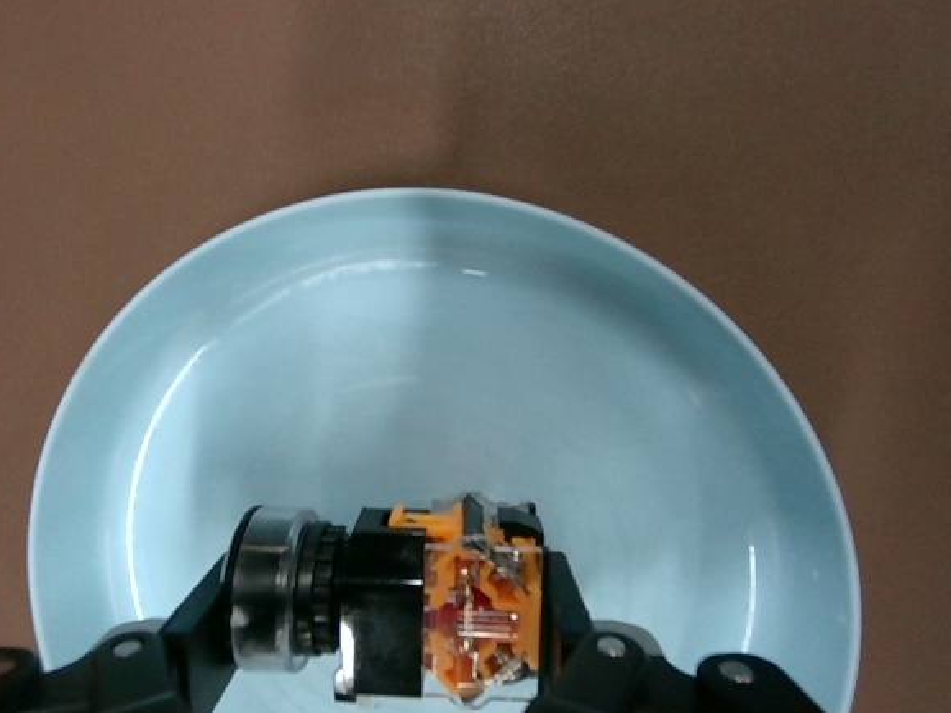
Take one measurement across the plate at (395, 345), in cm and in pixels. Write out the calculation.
Real span ≈ 17.7 cm
Edges: (56, 414), (829, 469)
Span in the image = √((829 - 56)² + (469 - 414)²) = 775 px
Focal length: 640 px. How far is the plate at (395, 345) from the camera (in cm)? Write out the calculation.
Distance = focal length × real span / span in the image = 640 × 17.7 / 775 = 14.6 cm
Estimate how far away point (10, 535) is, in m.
0.176
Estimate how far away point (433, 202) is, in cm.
13.7
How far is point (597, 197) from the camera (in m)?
0.144
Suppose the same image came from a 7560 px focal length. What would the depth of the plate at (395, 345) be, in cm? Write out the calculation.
Distance = focal length × real span / span in the image = 7560 × 17.7 / 775 = 172.7 cm
